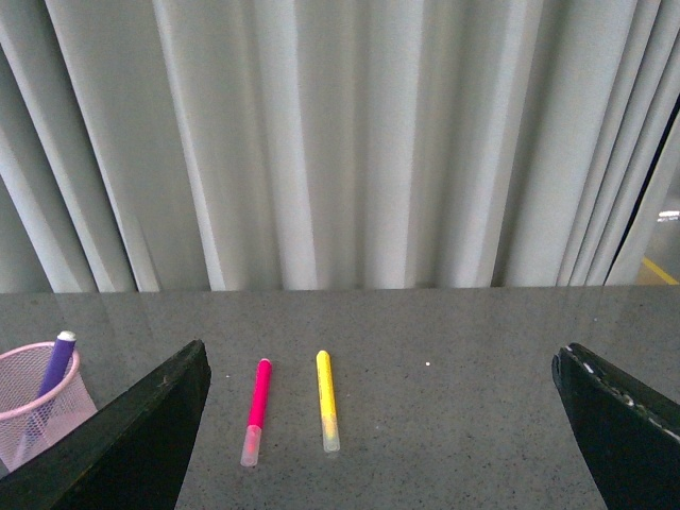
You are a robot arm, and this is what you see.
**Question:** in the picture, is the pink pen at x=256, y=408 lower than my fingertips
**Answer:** Yes.

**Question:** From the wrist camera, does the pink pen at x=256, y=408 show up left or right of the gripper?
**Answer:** Left.

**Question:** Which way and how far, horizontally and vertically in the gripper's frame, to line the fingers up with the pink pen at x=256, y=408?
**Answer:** Left 3.8 inches and down 11.3 inches.

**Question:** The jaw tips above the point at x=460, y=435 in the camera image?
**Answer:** Yes.

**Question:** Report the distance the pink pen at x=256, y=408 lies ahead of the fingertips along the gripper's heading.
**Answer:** Approx. 9.1 inches.

